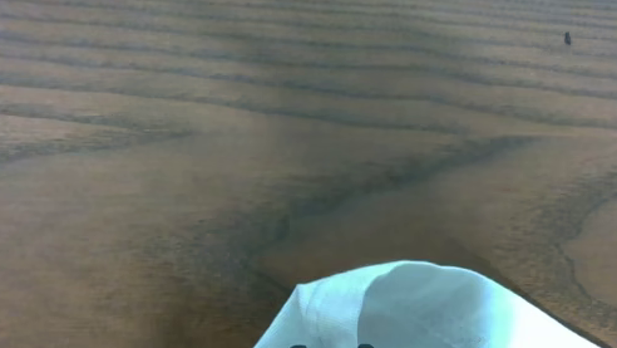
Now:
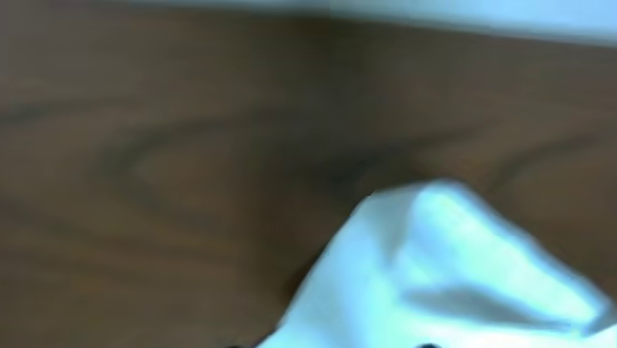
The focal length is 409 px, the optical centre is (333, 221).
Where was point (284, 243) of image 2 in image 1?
out of view
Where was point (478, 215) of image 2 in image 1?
[525, 311]
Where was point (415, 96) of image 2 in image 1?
[387, 98]
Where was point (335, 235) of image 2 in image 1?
out of view
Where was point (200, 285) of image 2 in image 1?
out of view
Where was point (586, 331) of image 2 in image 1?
out of view
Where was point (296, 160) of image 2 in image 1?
[159, 221]
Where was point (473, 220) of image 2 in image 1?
[516, 322]
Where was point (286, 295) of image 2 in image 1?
out of view
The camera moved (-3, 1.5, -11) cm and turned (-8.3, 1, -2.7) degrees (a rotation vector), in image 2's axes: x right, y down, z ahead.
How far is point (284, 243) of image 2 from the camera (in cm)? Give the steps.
Same point in image 1: out of view, so can't triangulate
Depth by eye ≈ 21.2 cm
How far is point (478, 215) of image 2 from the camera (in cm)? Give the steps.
Same point in image 1: (525, 311)
Lens distortion: small
Without the rotation = (525, 311) rotated by (8.3, -1, 2.7) degrees = (509, 258)
Parallax in y = 258 - 215 = 43 px
Pixels from centre = 258 - 221 = 37 px
Depth = (focal length · move down - pixels from centre · move ahead) / parallax = (409 · 1.5 - 37 · (-11)) / 43 = (613.5 - (-407)) / 43 = 1020.5 / 43 = 23.7 cm
